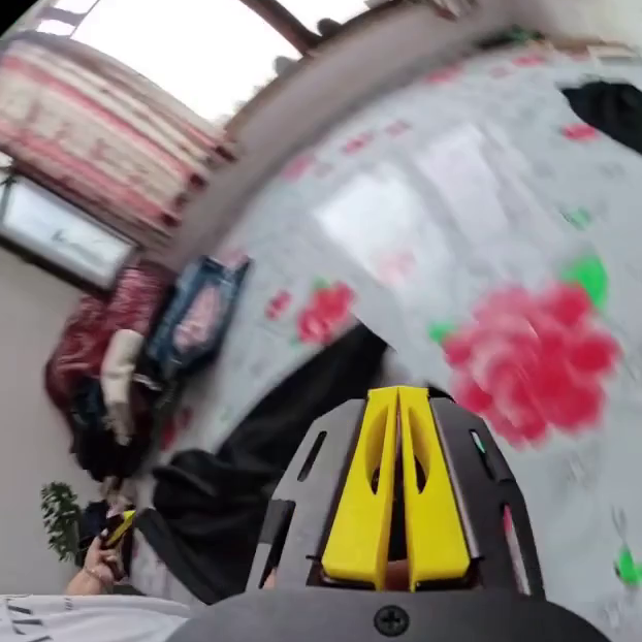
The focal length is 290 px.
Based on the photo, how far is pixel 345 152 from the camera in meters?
1.052

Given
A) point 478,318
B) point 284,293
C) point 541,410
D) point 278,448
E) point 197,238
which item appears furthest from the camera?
point 197,238

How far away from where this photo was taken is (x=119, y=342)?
102.2cm

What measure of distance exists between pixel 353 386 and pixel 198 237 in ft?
6.395

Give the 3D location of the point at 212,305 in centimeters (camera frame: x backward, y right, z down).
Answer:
(-85.6, -32.2, -5.7)

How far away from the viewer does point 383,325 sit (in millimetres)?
448

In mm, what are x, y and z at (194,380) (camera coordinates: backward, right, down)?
(-933, -430, 178)

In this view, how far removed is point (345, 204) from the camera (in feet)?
2.547

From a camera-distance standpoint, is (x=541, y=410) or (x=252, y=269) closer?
(x=541, y=410)

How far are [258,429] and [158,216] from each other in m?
1.849

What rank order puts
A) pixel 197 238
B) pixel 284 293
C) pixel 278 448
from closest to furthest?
pixel 278 448 → pixel 284 293 → pixel 197 238

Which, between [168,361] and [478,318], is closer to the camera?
[478,318]

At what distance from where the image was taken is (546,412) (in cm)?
22.2

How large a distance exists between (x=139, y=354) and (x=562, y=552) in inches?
43.24

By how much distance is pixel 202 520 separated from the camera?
0.478 metres

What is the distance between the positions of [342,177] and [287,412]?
766 mm

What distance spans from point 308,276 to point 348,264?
0.127m

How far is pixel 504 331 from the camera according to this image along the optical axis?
303mm

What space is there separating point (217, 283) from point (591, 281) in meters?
0.909

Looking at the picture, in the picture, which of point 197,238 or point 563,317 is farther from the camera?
point 197,238

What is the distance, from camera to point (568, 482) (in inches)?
6.75

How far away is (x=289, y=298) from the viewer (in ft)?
2.314

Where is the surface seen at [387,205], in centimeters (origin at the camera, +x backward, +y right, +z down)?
(-63.2, 13.8, -26.3)
